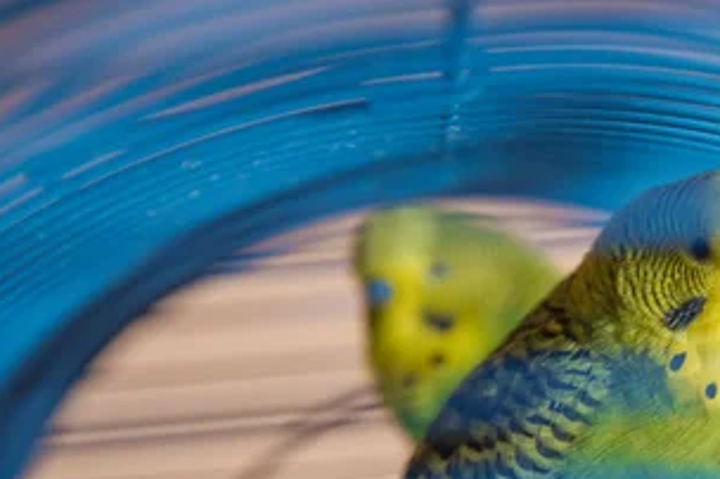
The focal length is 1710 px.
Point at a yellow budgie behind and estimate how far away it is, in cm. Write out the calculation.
Location: (439, 302)
Edges: (394, 416), (474, 216)
Apparent size = sqrt((474 - 394)**2 + (416 - 216)**2) = 215 px
Physical size ~ 2.8 cm
Depth = focal length * physical size / apparent size = 1710 * 2.8 / 215 = 22.3 cm
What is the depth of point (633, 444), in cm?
18.8
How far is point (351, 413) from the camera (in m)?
0.243
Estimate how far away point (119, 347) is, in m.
0.214
